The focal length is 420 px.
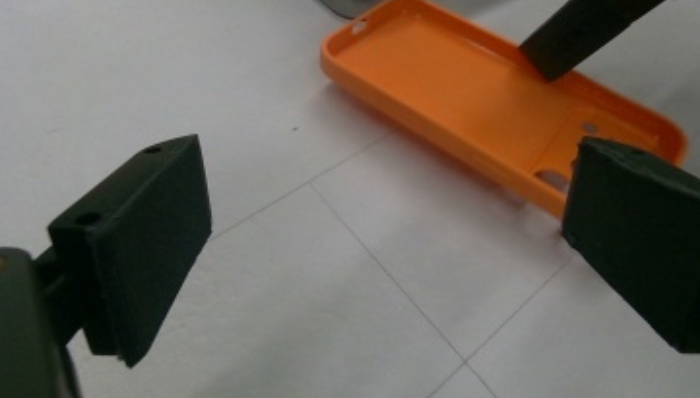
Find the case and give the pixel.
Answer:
[474, 98]

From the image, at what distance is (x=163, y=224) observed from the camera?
0.260 ft

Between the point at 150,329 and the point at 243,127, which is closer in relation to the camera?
the point at 150,329

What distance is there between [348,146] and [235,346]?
0.316 feet

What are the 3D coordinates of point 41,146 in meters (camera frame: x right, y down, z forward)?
(-0.132, -0.023, 0.182)

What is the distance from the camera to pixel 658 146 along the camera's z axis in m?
0.191

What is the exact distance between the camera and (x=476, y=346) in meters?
0.148

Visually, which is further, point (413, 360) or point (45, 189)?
point (45, 189)

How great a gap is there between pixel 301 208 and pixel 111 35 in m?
0.148

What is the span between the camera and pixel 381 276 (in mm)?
160

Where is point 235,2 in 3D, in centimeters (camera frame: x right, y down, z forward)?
(-6.7, -11.4, 24.5)

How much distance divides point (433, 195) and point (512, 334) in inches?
2.50

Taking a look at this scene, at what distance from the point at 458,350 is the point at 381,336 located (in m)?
0.028

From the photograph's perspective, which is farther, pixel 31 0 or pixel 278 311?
pixel 31 0

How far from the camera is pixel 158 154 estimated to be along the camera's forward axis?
0.085 meters

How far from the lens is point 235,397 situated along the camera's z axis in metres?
0.135

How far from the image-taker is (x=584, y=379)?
144 mm

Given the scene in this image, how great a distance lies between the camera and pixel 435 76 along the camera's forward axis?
0.215 meters
